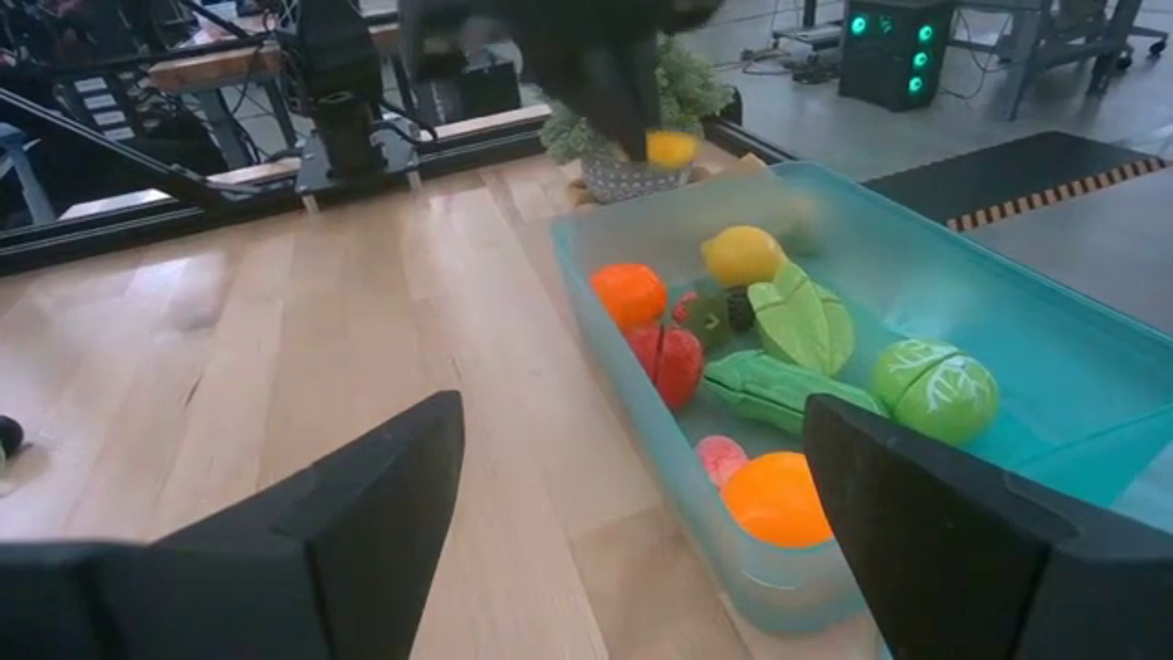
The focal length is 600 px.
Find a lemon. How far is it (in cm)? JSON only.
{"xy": [743, 253], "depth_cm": 37.4}
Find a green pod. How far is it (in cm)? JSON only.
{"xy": [759, 384], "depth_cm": 29.0}
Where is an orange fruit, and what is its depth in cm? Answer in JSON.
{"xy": [767, 492], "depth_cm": 21.7}
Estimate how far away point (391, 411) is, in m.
0.35
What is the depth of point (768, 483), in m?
0.22
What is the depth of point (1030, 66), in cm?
309.5
